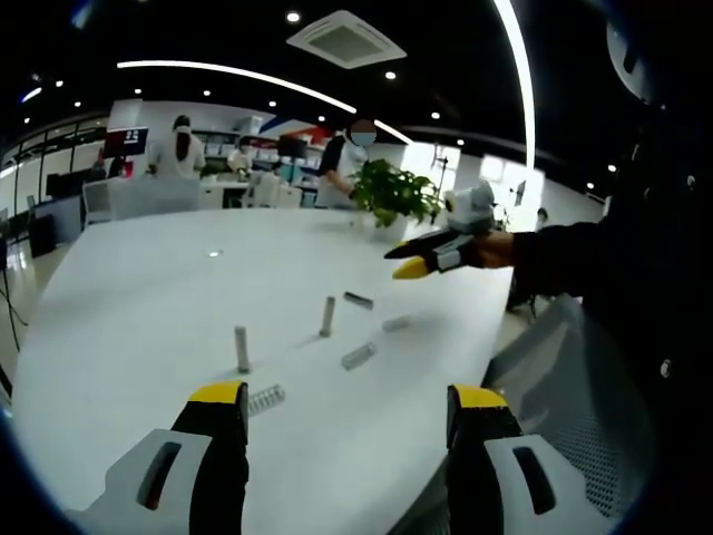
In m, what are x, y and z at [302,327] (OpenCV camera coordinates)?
(-0.074, 0.074, 0.329)

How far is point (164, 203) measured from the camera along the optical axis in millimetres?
864

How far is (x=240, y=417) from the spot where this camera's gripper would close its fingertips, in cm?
6.5

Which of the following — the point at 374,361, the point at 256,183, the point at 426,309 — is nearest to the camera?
the point at 374,361

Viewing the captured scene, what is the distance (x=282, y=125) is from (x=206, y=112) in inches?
72.48

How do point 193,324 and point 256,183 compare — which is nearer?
point 193,324

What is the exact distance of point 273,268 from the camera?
1.635 ft

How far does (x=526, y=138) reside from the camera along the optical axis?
2.934m

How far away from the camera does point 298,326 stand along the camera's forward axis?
32.8 centimetres

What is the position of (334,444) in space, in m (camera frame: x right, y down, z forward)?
(-0.017, 0.151, 0.172)

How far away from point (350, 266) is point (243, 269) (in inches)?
10.43

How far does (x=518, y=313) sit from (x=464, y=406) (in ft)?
11.188

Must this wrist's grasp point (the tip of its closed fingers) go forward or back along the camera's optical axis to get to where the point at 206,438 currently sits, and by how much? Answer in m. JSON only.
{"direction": "back", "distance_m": 0.064}

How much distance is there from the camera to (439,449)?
174 millimetres

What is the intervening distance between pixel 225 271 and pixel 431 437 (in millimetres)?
454

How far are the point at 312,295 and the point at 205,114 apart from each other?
5280 millimetres

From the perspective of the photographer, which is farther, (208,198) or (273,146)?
(273,146)

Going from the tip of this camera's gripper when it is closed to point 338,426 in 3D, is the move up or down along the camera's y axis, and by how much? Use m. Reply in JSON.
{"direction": "down", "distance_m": 0.085}

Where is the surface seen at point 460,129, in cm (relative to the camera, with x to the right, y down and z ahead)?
(218.4, -296.9, 378.6)

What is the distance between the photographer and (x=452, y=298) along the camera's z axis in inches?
21.34

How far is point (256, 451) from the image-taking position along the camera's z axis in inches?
5.68

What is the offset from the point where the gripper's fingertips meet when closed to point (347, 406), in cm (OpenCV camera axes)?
(-1.0, 7.6, 10.1)

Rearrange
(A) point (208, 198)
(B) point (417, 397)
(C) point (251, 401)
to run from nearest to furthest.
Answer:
(C) point (251, 401), (B) point (417, 397), (A) point (208, 198)

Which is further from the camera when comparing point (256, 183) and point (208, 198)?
point (256, 183)

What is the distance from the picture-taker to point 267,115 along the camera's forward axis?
415.7 centimetres

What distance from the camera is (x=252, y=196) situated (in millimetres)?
2739

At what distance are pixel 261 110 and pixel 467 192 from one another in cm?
553.3
